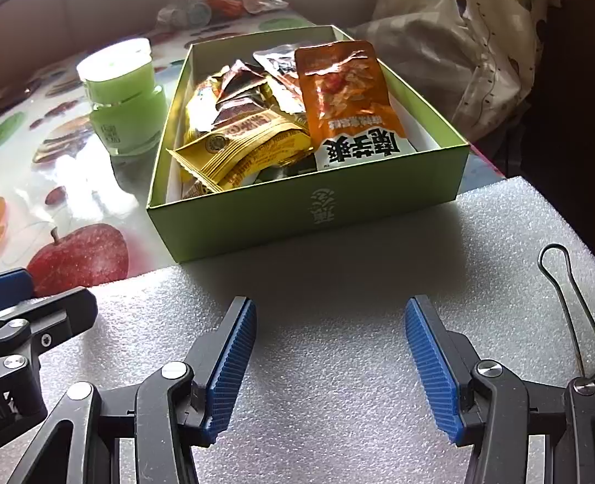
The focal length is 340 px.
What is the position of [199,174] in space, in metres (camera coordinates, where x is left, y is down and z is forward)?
(0.043, -0.029, 0.143)

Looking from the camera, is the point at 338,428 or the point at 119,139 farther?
the point at 119,139

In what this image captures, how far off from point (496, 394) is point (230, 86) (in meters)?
0.225

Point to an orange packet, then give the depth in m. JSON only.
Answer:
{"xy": [352, 90], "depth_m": 0.181}

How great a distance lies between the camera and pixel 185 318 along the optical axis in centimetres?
13.2

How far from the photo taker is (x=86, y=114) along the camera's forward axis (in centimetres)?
28.4

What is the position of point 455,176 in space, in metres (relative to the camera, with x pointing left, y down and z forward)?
(-0.077, -0.031, 0.149)

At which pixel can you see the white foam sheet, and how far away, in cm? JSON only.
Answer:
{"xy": [330, 337], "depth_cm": 12.4}

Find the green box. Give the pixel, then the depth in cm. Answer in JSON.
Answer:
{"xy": [308, 211], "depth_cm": 14.7}

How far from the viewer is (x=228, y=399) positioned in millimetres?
81

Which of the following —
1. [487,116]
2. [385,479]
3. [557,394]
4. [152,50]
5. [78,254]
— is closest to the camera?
[557,394]

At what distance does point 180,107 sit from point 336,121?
11.2cm

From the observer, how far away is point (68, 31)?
0.490 m

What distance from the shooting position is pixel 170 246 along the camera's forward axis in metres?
0.146

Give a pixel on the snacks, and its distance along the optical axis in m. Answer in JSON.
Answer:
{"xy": [275, 129], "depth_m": 0.159}

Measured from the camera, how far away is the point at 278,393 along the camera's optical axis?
111mm

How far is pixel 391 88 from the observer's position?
0.206 meters

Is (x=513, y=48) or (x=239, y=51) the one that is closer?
(x=239, y=51)

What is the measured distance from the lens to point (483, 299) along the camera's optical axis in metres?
0.125

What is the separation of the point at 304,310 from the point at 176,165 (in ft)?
0.365

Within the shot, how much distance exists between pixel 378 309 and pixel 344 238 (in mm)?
39
